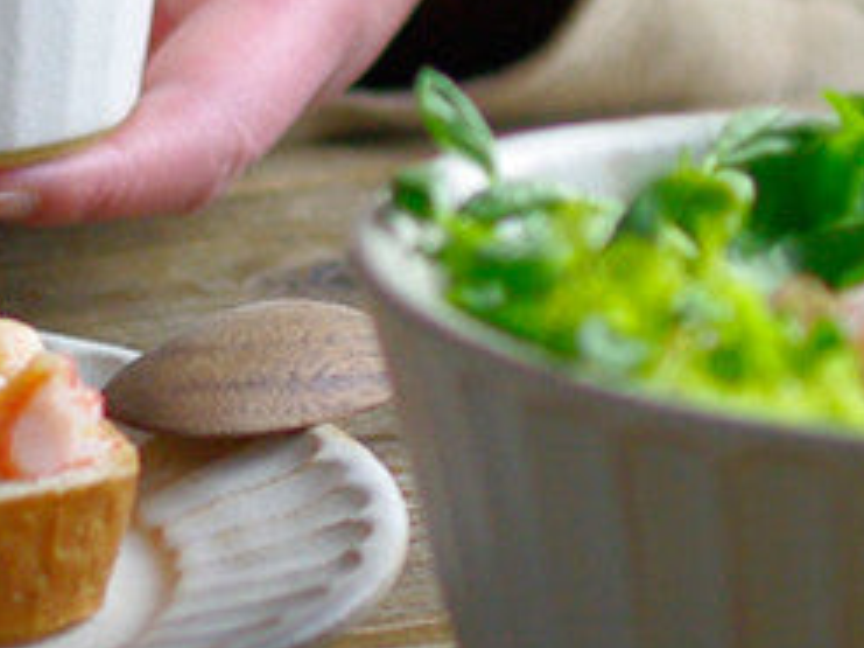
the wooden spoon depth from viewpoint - 0.651 m
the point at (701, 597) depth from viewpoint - 0.510 m
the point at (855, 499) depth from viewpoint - 0.496 m
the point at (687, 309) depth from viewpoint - 0.516 m
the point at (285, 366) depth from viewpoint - 0.653 m
